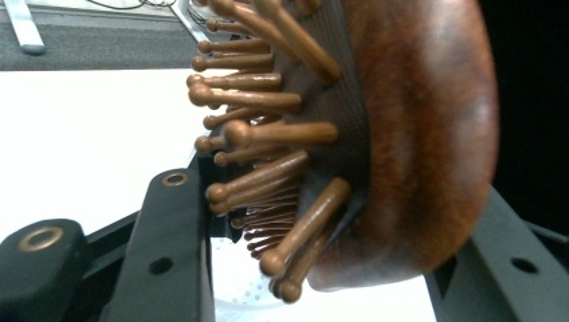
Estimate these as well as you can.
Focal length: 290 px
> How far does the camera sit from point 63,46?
Point 63,46 lies at roughly 111.0 cm from the camera.
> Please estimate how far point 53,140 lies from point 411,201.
The 3D distance between point 53,140 and point 411,201 comes to 28.4 cm.
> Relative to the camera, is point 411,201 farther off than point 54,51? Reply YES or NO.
NO
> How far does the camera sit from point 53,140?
From where the picture was taken, point 53,140 is about 23.8 cm away.
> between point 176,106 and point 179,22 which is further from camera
Comparing point 179,22 and point 176,106, the more distant object is point 179,22.
